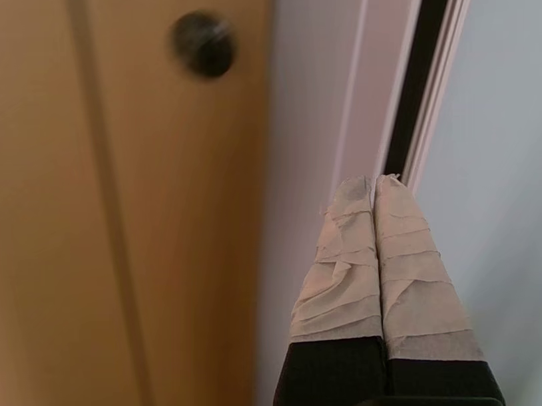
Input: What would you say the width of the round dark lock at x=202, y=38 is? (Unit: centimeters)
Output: 6.0 centimeters
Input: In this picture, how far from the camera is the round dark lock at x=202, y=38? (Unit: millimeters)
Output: 392 millimeters
